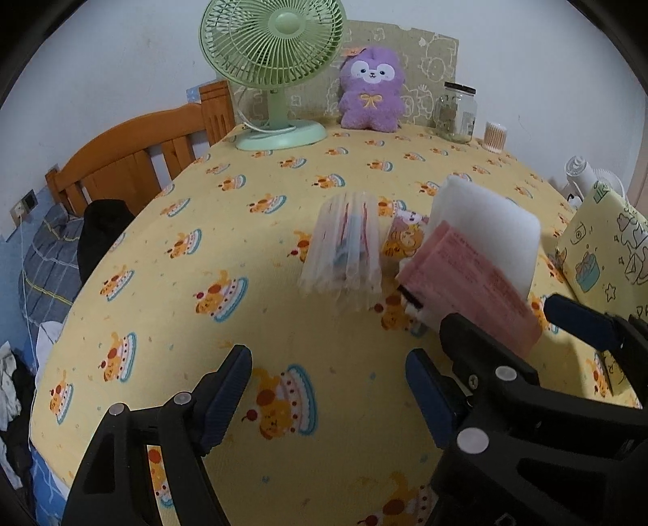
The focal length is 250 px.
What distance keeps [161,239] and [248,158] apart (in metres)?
0.20

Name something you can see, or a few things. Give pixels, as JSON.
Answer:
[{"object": "clear sleeve", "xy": [344, 259]}]

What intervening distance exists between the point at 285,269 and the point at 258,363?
70 mm

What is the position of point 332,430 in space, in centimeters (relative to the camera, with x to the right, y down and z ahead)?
(0.3, 6.7, 10.0)

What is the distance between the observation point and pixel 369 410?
0.11 m

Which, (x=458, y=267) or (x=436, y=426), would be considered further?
(x=458, y=267)

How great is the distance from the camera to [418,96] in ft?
1.50

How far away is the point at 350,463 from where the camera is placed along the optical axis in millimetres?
89

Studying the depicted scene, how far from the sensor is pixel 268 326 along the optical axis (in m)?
0.14

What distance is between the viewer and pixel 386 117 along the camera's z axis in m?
0.41

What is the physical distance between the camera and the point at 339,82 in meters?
0.45

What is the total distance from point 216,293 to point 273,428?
0.10m

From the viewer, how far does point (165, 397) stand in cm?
10.6

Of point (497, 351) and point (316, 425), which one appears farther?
point (316, 425)

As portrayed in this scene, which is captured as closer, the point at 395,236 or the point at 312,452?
the point at 312,452

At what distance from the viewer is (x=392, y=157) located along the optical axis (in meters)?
0.33

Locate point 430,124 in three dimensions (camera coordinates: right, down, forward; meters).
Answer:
(0.265, -0.409, 0.507)

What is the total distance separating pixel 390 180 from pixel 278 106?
0.27 m
